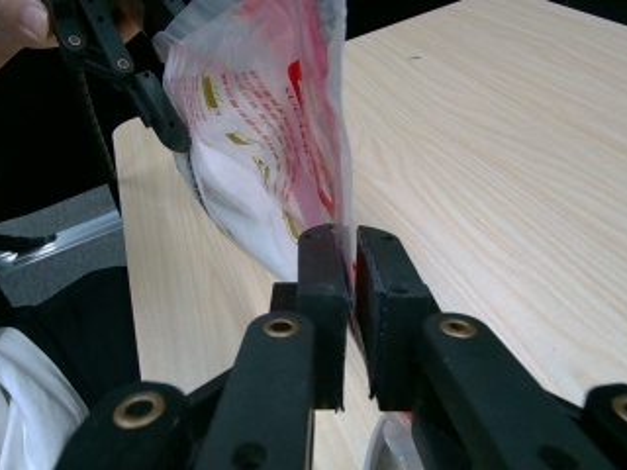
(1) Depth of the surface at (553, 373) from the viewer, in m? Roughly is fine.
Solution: approx. 0.24 m
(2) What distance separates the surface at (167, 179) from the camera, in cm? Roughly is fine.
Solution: approx. 44 cm
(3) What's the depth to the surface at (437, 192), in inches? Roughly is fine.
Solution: approx. 14 in
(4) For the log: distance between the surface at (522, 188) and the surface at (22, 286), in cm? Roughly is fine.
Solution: approx. 137 cm
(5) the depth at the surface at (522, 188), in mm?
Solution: approx. 343 mm
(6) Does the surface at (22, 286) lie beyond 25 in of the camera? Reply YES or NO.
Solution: YES
